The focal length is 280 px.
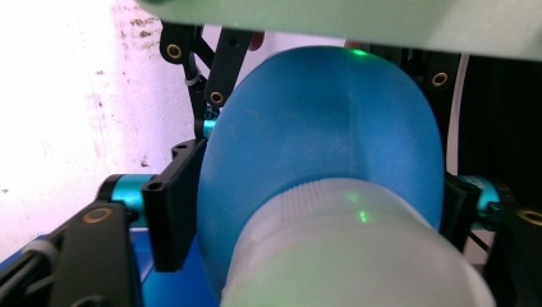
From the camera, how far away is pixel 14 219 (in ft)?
1.026

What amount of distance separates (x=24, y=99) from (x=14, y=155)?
64mm

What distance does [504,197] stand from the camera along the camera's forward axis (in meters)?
0.097

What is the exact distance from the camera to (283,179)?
0.257 feet

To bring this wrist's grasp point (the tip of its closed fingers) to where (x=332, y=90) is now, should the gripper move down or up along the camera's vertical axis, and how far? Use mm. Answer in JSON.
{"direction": "up", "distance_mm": 25}

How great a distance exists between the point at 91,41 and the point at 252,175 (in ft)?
0.919

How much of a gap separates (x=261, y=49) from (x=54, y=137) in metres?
0.239

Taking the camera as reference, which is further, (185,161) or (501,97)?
(501,97)

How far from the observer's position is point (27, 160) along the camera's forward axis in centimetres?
29.7

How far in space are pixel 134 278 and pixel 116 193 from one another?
45 mm

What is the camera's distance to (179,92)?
0.289 metres

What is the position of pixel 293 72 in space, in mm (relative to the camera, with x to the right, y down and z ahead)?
(7, -25, 85)

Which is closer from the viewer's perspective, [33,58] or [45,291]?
[45,291]

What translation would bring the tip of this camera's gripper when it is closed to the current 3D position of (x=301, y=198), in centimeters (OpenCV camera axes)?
(-0.3, 0.5, -4.2)

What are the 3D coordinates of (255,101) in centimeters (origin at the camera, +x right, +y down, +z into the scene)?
(-0.5, -1.6, 8.5)

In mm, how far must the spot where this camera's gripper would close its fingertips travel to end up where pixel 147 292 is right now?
200

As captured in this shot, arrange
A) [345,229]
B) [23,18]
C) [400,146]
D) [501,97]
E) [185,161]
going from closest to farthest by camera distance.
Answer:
1. [345,229]
2. [400,146]
3. [185,161]
4. [23,18]
5. [501,97]

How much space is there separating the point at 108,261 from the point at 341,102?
0.239 ft

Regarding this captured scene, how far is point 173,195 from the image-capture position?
3.64 inches

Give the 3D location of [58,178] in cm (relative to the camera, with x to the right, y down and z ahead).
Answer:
(-23.5, 2.9, 30.4)

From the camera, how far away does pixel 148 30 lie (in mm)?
271

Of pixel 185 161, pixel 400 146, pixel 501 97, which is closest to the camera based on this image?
pixel 400 146

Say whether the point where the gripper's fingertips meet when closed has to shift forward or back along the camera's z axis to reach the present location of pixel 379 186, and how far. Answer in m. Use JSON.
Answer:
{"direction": "back", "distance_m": 0.036}

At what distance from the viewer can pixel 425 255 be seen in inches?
2.07

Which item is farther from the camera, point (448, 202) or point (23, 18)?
point (23, 18)

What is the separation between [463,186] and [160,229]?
0.105 meters

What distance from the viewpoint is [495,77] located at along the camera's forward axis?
1.069 ft
